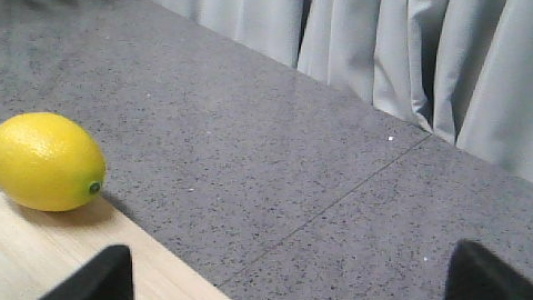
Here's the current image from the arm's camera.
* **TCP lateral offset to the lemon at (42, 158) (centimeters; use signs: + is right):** -16
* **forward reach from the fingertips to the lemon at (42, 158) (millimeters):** 227
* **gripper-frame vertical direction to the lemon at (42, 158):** down
